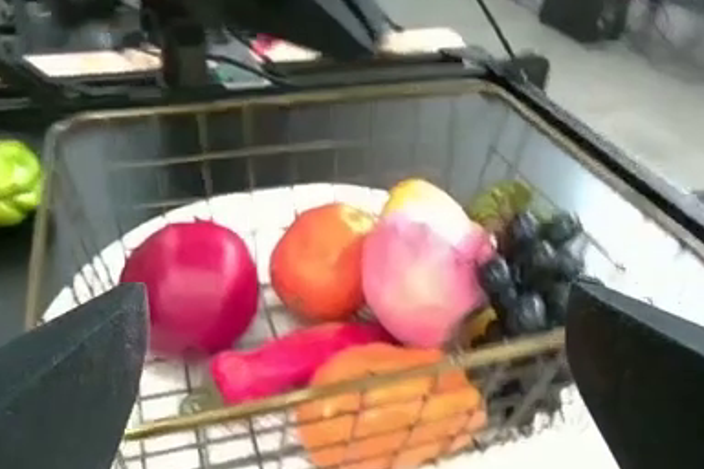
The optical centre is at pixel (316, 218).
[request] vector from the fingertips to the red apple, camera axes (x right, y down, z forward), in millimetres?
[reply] (-76, 20, 210)
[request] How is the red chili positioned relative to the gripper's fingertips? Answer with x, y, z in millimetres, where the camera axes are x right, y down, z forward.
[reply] (-29, 61, 216)
